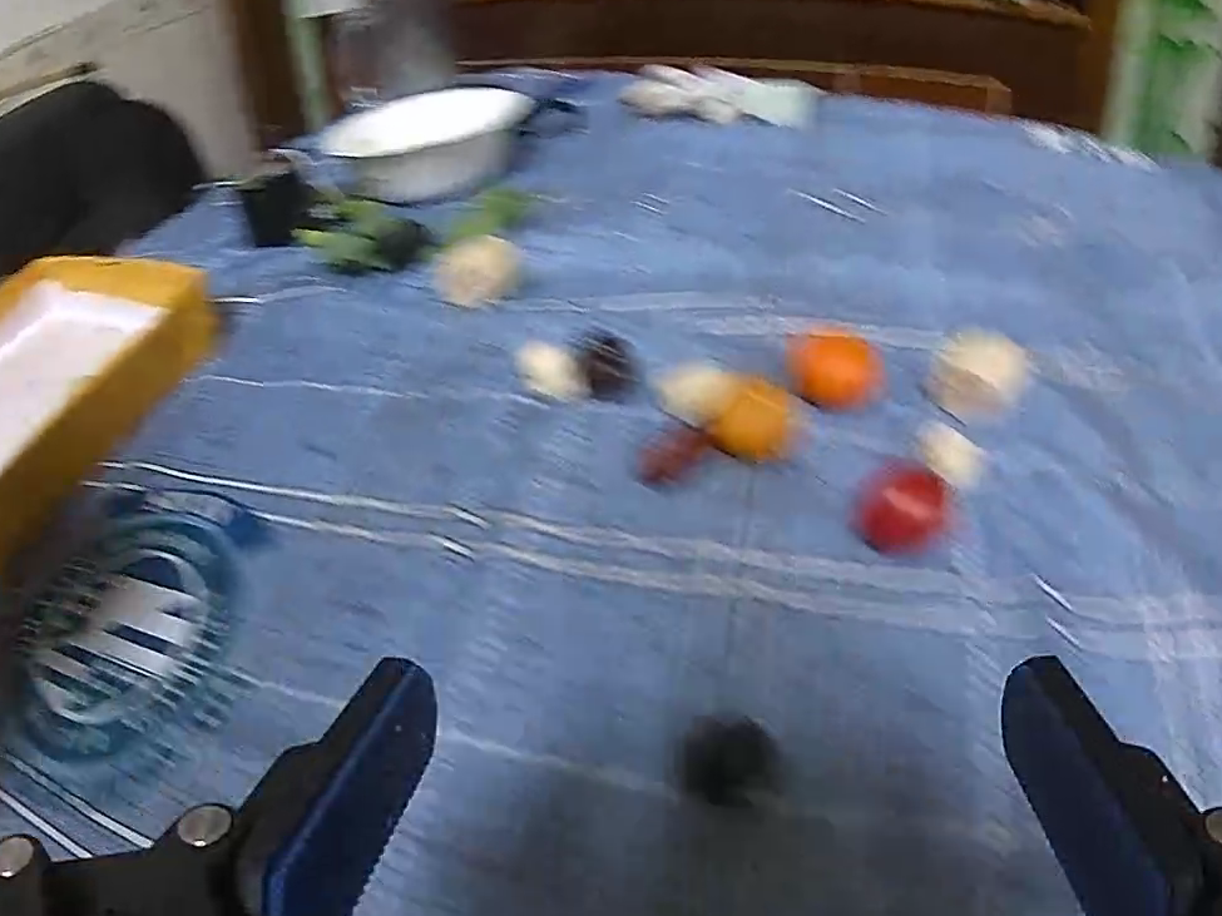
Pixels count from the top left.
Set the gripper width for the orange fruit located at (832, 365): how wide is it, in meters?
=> approx. 0.038 meters
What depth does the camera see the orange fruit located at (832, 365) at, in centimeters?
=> approx. 30.4 centimeters
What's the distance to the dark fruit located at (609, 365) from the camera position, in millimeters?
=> approx. 317 millimeters
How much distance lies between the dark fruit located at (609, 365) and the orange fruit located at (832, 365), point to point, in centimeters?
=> approx. 9.1 centimeters
